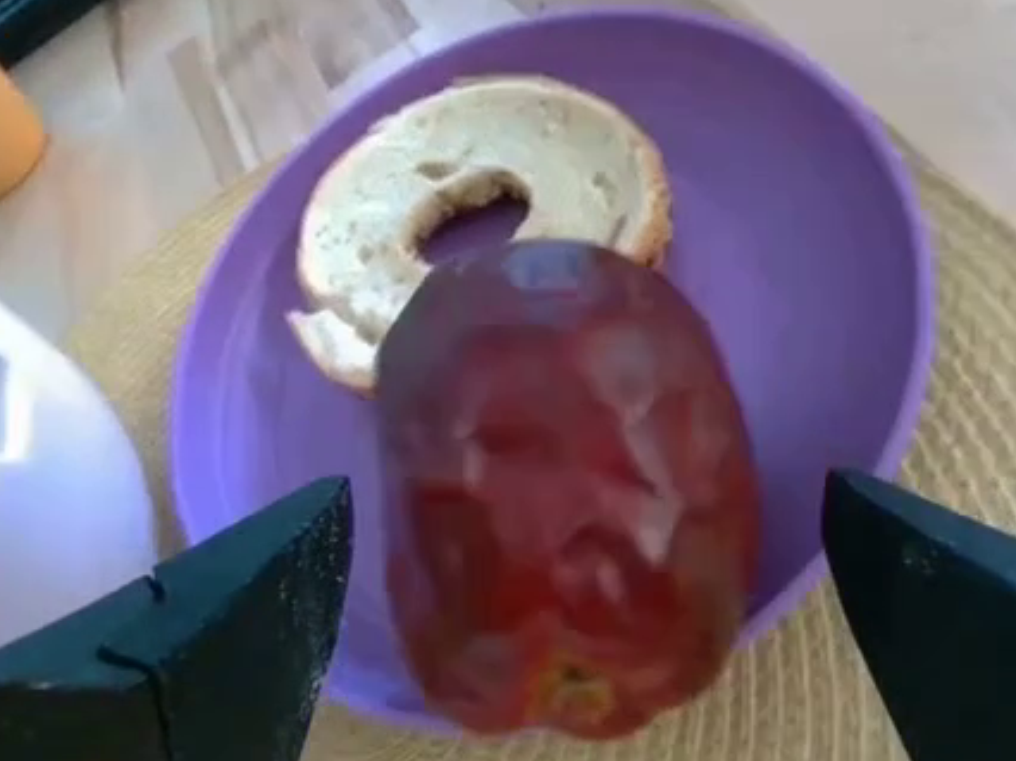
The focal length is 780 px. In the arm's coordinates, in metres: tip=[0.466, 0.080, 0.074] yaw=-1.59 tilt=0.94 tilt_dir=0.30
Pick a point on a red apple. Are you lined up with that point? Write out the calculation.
Red apple: pixel (573, 492)
Going straight down, the gripper lands at: (594, 506)
Gap right in the picture ≈ -0.002 m
Gap up in the picture ≈ 0.002 m
Picture right, in the arm's axes = (cos(yaw), sin(yaw)) = (cos(-1.59), sin(-1.59)) = (-0.019, -1.000)
Picture up, in the arm's axes = (-sin(yaw), cos(yaw)) = (1.000, -0.019)
Move = gap right * picture right + gap up * picture up = -0.002 * (-0.019, -1.000) + 0.002 * (1.000, -0.019) = (0.002, 0.002) m
Target = tip + move = (0.466, 0.080) + (0.002, 0.002) = (0.468, 0.082) m
Distance to move = sqrt(0.002^2 + 0.002^2) = 0.003 m
Lined up (within 0.02 m)? 0.003 < 0.02, so yes
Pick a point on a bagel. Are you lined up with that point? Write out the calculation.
Bagel: pixel (478, 182)
Going straight down, the gripper lands at: (594, 506)
Gap right in the picture ≈ -0.045 m
Gap up in the picture ≈ 0.120 m
Picture right, in the arm's axes = (cos(yaw), sin(yaw)) = (cos(-1.59), sin(-1.59)) = (-0.019, -1.000)
Picture up, in the arm's axes = (-sin(yaw), cos(yaw)) = (1.000, -0.019)
Move = gap right * picture right + gap up * picture up = -0.045 * (-0.019, -1.000) + 0.120 * (1.000, -0.019) = (0.121, 0.043) m
Target = tip + move = (0.466, 0.080) + (0.121, 0.043) = (0.587, 0.123) m
Distance to move = sqrt(0.121^2 + 0.043^2) = 0.128 m
Lined up (within 0.02 m)? 0.128 >= 0.02, so no
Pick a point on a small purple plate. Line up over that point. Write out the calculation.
Small purple plate: pixel (812, 254)
Going straight down, the gripper lands at: (594, 506)
Gap right in the picture ≈ 0.039 m
Gap up in the picture ≈ 0.077 m
Picture right, in the arm's axes = (cos(yaw), sin(yaw)) = (cos(-1.59), sin(-1.59)) = (-0.019, -1.000)
Picture up, in the arm's axes = (-sin(yaw), cos(yaw)) = (1.000, -0.019)
Move = gap right * picture right + gap up * picture up = 0.039 * (-0.019, -1.000) + 0.077 * (1.000, -0.019) = (0.076, -0.040) m
Target = tip + move = (0.466, 0.080) + (0.076, -0.040) = (0.542, 0.040) m
Distance to move = sqrt(0.076^2 + (-0.040)^2) = 0.086 m
Lined up to begin with (within 0.02 m)? 0.086 >= 0.02, so no
